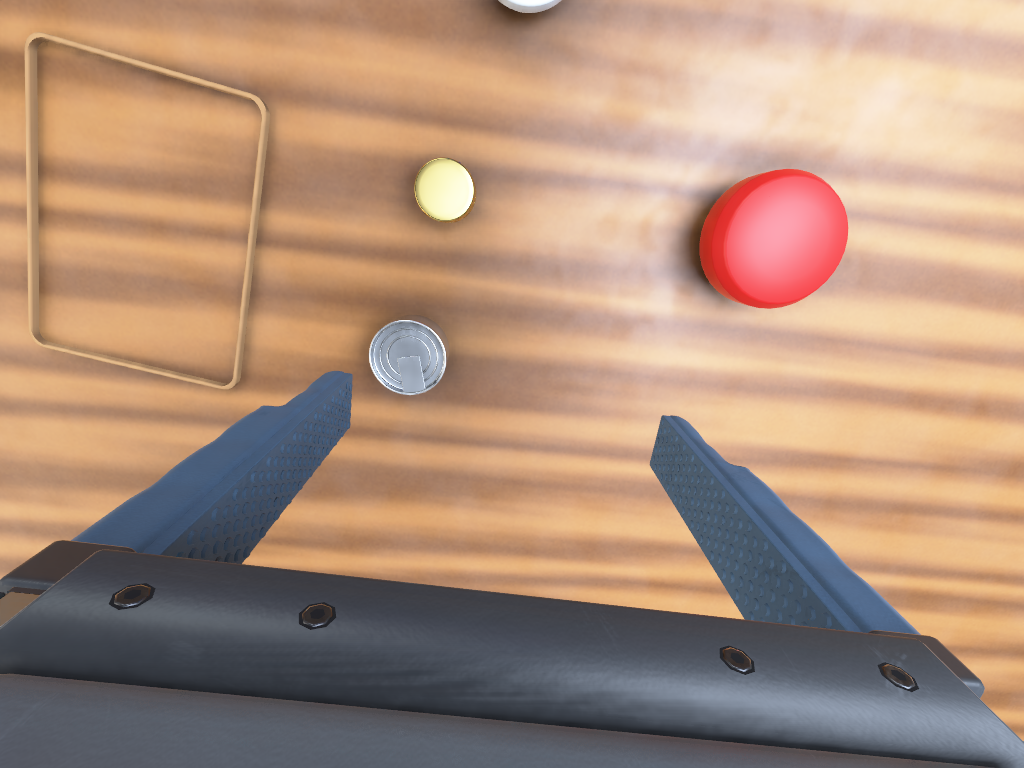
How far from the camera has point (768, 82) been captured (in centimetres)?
28.3

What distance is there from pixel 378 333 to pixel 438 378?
45mm

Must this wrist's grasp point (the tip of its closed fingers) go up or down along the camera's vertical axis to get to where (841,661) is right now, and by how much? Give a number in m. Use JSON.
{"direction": "down", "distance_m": 0.025}

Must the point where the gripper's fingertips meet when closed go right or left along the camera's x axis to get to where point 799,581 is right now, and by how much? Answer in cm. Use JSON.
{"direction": "right", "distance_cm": 6.7}

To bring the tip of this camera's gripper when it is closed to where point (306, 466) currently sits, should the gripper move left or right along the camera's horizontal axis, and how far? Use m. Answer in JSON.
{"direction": "left", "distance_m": 0.064}

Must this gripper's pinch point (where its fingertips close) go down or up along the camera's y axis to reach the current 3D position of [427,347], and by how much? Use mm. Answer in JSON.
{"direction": "up", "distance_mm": 38}

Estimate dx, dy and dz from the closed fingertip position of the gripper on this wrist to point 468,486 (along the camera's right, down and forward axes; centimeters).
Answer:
(-2.9, 5.9, 14.7)

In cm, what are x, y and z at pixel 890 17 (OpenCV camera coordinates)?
(21.2, -20.5, 27.5)

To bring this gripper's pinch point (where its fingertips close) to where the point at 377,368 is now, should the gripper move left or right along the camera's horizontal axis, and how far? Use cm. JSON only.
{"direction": "left", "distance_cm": 8.1}

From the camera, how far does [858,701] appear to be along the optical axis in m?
0.066

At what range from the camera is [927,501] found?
36.7 cm

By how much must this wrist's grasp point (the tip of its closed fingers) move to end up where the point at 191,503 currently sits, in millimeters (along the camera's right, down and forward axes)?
(-64, 9, -105)

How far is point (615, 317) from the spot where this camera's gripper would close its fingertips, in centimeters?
14.6

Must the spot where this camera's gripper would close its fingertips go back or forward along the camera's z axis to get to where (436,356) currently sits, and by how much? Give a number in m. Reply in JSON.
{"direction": "forward", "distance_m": 0.097}

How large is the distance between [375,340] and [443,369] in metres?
0.045

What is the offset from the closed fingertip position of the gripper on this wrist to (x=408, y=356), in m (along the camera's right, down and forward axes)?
(-0.062, -0.033, 0.097)

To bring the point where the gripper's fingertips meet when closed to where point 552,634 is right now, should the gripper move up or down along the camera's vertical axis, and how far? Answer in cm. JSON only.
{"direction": "down", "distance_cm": 2.0}

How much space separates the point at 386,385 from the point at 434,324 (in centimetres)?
4.9

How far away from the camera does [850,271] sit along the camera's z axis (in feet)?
1.036

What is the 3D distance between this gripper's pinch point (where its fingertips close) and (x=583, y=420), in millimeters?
144
